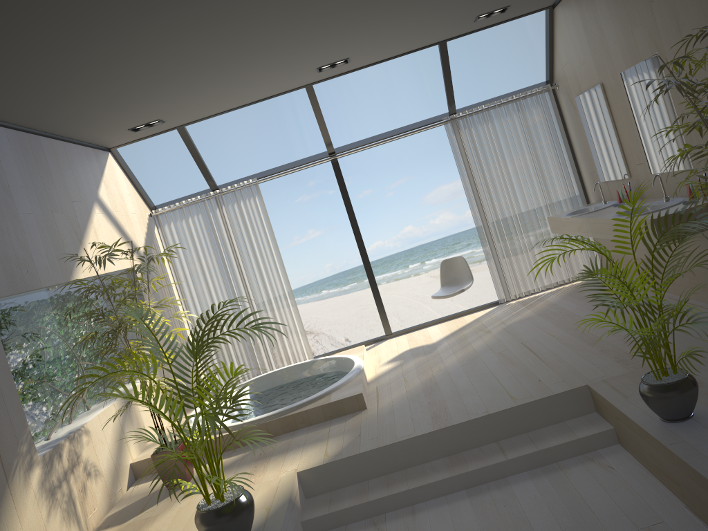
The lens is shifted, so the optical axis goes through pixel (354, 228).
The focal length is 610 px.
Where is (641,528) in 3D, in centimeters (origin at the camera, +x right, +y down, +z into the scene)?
(123, 128, 262)

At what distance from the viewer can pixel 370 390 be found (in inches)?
195

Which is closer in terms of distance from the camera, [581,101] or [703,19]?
[703,19]

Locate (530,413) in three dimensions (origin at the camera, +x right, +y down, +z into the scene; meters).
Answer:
(1.06, 1.11, 3.67)

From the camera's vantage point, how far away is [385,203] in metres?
16.9

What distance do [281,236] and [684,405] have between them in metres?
14.3

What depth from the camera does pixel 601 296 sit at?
304 centimetres

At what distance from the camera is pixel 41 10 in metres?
2.90

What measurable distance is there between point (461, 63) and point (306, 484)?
14.4 meters

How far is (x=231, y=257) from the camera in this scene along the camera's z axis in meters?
6.59

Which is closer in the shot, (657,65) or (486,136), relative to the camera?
(657,65)

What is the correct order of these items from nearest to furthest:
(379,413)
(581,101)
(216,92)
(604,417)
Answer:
(604,417), (379,413), (216,92), (581,101)

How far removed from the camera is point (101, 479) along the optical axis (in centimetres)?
414

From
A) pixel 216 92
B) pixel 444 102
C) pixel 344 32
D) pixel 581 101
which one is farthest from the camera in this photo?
pixel 444 102

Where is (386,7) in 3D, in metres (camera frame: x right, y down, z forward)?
(0.24, -1.60, 4.42)

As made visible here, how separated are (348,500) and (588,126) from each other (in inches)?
165

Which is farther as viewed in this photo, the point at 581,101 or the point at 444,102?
the point at 444,102

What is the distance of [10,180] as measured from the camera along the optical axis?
4.18 meters

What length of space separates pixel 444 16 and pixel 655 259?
2.99 meters

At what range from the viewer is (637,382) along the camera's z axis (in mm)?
3467

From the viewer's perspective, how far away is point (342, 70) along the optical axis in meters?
5.85

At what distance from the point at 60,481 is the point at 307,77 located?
3.80 meters

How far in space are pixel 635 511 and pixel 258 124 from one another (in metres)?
15.1
